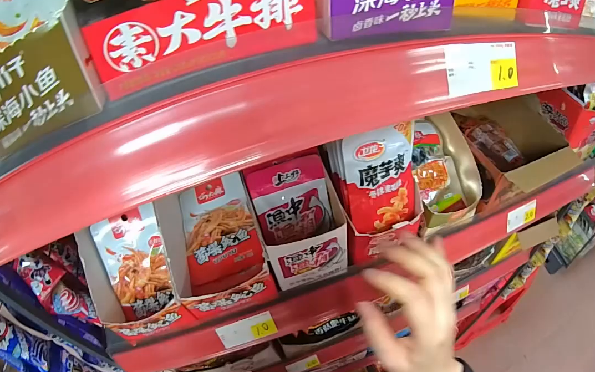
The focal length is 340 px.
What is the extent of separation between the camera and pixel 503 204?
35.6 cm

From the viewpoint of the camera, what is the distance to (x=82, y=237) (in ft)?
0.952

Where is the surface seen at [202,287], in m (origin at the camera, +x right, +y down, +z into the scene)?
(-0.098, 0.102, 0.329)

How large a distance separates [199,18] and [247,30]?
0.023 meters

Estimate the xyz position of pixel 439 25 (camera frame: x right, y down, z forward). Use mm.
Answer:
(72, -86, 155)

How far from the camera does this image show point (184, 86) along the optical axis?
143mm

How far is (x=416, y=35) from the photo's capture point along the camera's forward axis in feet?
0.519

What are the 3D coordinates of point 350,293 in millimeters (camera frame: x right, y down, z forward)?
(55, 111, 339)

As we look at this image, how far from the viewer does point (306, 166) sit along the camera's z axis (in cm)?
30.8

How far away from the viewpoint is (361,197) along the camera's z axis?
29.4 cm

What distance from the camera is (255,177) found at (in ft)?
0.987

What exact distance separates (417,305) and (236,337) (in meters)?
0.196

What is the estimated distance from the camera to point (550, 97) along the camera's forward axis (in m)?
0.345

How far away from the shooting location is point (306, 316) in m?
0.338
